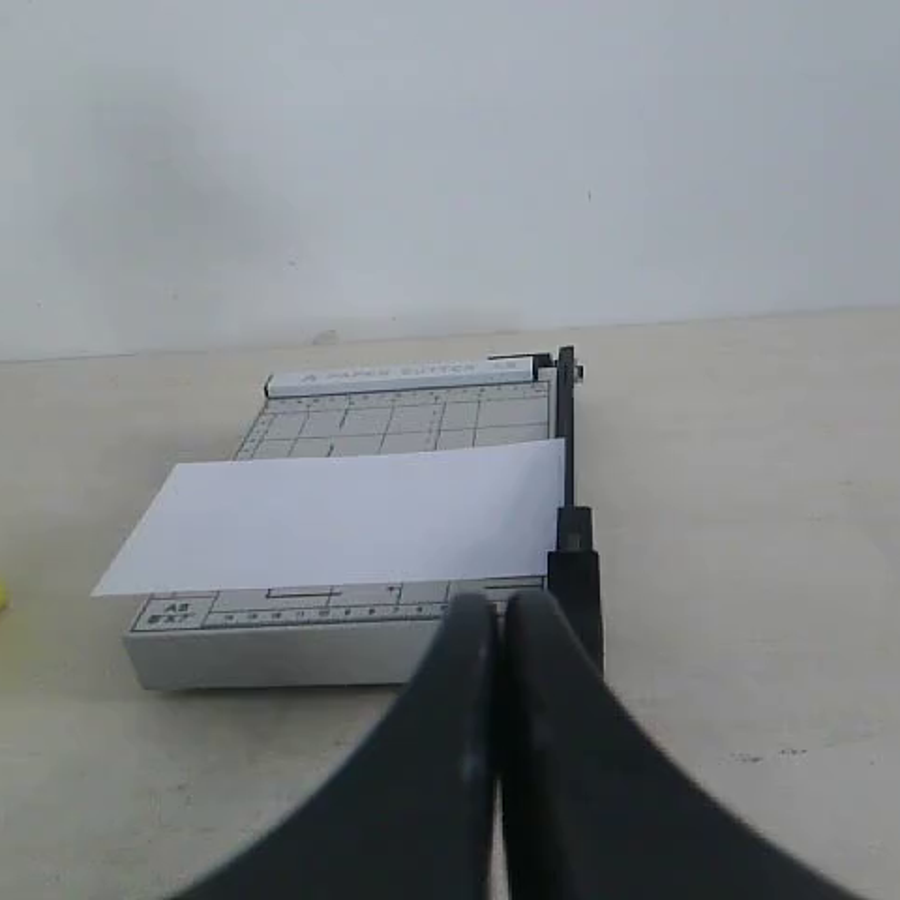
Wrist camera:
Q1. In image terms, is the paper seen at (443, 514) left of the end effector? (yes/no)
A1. Yes

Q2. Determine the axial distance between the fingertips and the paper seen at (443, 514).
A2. Approximately 28.7 cm.

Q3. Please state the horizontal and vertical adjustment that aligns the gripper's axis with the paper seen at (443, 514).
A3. 2.5 cm left, 12.4 cm down.

